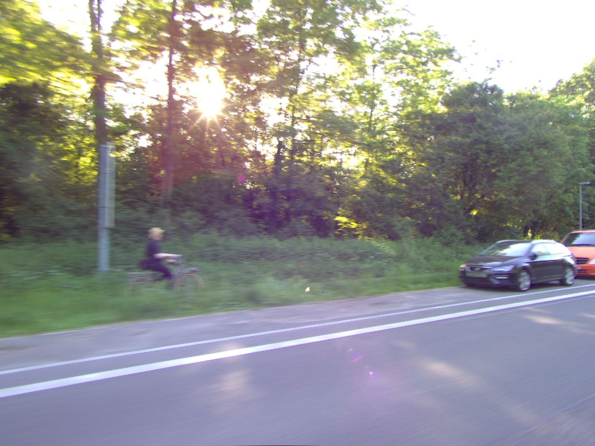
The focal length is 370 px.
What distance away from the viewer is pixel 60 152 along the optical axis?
972 inches

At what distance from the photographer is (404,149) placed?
26.2m

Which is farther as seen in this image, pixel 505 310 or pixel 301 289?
pixel 301 289

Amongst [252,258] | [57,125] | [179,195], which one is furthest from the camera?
[57,125]

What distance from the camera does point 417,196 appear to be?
890 inches

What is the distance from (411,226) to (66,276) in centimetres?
1726

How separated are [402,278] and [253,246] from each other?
18.3 ft

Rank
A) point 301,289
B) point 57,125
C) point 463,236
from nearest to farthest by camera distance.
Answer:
point 301,289 → point 57,125 → point 463,236

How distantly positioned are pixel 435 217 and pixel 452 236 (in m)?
1.33

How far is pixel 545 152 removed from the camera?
1909cm

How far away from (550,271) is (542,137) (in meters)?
11.2

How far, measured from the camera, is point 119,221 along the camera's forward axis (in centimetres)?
1411

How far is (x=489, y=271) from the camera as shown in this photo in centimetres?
1082

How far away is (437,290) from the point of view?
10260 mm

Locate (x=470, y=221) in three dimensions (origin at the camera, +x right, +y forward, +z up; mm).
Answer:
(10237, 22270, 71)

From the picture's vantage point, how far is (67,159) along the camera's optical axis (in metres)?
27.0

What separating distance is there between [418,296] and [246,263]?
616cm

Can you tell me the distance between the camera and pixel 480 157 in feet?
65.2

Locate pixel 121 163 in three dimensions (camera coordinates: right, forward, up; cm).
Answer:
(-812, 1655, 265)

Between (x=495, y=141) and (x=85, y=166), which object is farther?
(x=85, y=166)

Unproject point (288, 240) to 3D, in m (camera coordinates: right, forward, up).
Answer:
(-0.42, 15.73, -0.73)

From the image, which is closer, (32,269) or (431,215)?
(32,269)

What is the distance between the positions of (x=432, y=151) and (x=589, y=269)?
10.1 m
